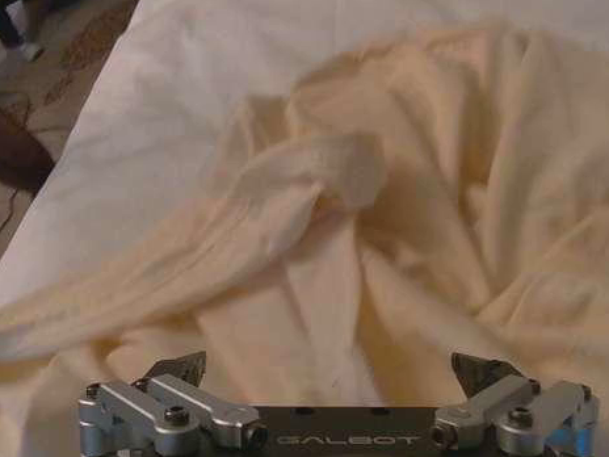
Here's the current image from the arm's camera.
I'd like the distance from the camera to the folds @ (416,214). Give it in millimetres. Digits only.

340

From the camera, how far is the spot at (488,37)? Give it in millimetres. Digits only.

397

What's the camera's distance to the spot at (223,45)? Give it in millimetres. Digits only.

638

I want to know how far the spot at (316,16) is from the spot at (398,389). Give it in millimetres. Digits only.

442

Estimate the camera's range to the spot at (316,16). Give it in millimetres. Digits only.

578

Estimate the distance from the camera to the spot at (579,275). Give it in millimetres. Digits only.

250

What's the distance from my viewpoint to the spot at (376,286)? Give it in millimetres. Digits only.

309

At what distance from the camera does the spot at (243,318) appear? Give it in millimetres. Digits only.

351

